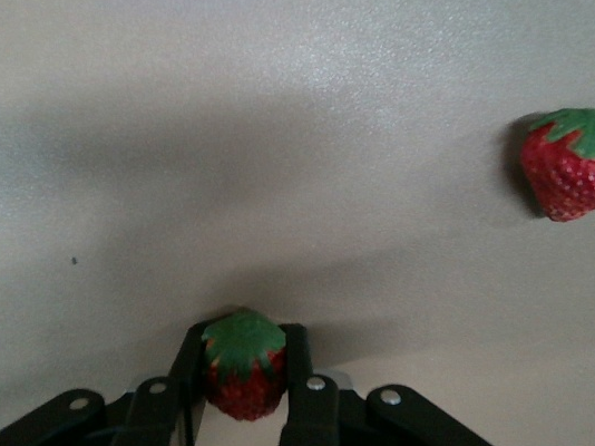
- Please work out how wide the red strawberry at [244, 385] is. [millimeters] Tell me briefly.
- Looks like 25 millimeters.
